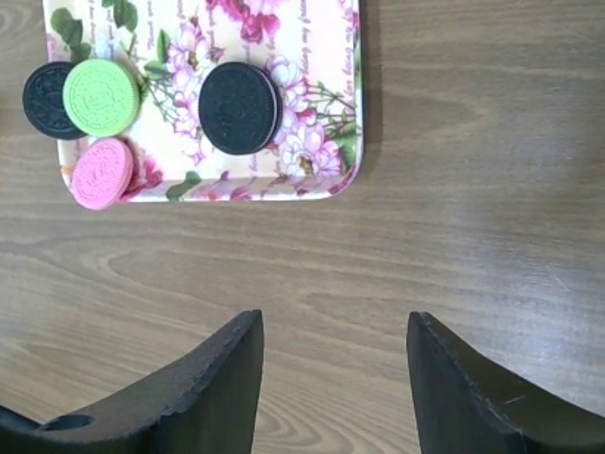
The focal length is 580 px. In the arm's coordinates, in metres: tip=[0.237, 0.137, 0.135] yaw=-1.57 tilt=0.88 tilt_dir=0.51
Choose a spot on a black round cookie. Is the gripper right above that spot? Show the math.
Black round cookie: at (239, 103)
Where the gripper would land: (476, 236)
Gap right in the picture: about -0.115 m
Gap up in the picture: about 0.061 m
Picture right, in the arm's axes = (cos(yaw), sin(yaw)) = (cos(-1.57), sin(-1.57)) = (0.001, -1.000)
Picture up, in the arm's axes = (-sin(yaw), cos(yaw)) = (1.000, 0.001)
Move = gap right * picture right + gap up * picture up = -0.115 * (0.001, -1.000) + 0.061 * (1.000, 0.001) = (0.061, 0.115) m
New position = tip + move = (0.237, 0.137) + (0.061, 0.115) = (0.298, 0.252) m
Distance to move = sqrt(0.061^2 + 0.115^2) = 0.130 m
Lined up (within 0.02 m)? 0.130 >= 0.02, so no
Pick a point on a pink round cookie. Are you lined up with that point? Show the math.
Pink round cookie: at (102, 174)
Where the gripper would land: (476, 236)
Gap right in the picture: about -0.217 m
Gap up in the picture: about 0.025 m
Picture right, in the arm's axes = (cos(yaw), sin(yaw)) = (cos(-1.57), sin(-1.57)) = (0.001, -1.000)
Picture up, in the arm's axes = (-sin(yaw), cos(yaw)) = (1.000, 0.001)
Move = gap right * picture right + gap up * picture up = -0.217 * (0.001, -1.000) + 0.025 * (1.000, 0.001) = (0.025, 0.217) m
New position = tip + move = (0.237, 0.137) + (0.025, 0.217) = (0.262, 0.354) m
Distance to move = sqrt(0.025^2 + 0.217^2) = 0.218 m
Lined up (within 0.02 m)? 0.218 >= 0.02, so no
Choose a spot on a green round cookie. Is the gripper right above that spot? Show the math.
Green round cookie: at (102, 93)
Where the gripper would land: (476, 236)
Gap right in the picture: about -0.212 m
Gap up in the picture: about 0.071 m
Picture right, in the arm's axes = (cos(yaw), sin(yaw)) = (cos(-1.57), sin(-1.57)) = (0.001, -1.000)
Picture up, in the arm's axes = (-sin(yaw), cos(yaw)) = (1.000, 0.001)
Move = gap right * picture right + gap up * picture up = -0.212 * (0.001, -1.000) + 0.071 * (1.000, 0.001) = (0.071, 0.212) m
New position = tip + move = (0.237, 0.137) + (0.071, 0.212) = (0.308, 0.349) m
Distance to move = sqrt(0.071^2 + 0.212^2) = 0.224 m
Lined up (within 0.02 m)? 0.224 >= 0.02, so no
